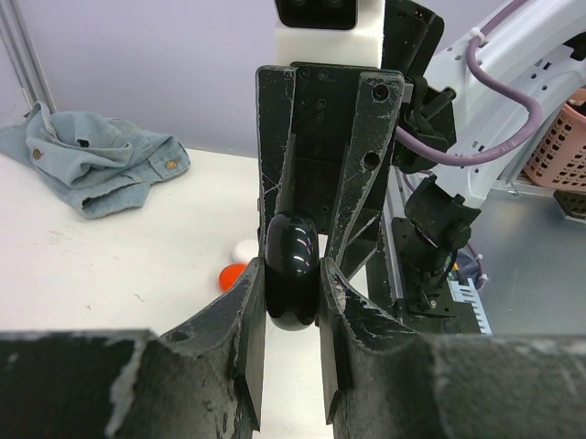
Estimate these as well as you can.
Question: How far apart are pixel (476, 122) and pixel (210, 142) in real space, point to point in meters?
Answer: ~0.555m

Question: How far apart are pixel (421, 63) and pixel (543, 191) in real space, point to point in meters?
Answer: ~0.674m

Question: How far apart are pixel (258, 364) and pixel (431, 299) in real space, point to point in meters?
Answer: ~0.455m

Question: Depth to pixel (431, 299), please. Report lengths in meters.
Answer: ~0.506m

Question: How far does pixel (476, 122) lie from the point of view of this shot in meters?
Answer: ~0.420m

